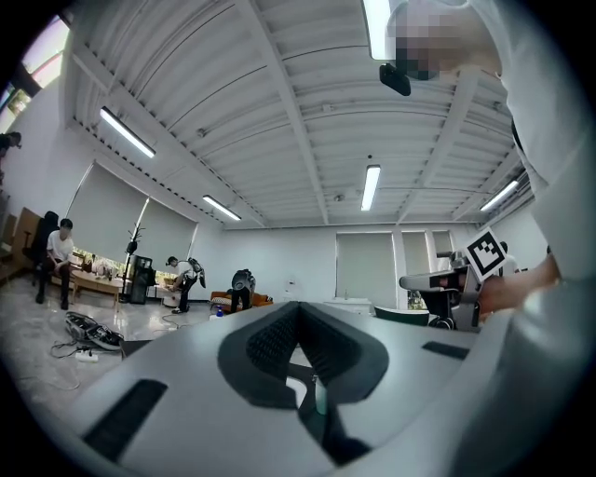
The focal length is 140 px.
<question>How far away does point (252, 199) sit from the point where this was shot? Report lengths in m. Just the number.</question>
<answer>3.23</answer>
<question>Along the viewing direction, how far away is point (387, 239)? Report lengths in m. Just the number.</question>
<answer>3.38</answer>
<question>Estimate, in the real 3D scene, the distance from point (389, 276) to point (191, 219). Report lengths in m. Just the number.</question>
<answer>5.88</answer>
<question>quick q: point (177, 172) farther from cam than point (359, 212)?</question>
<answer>No.</answer>
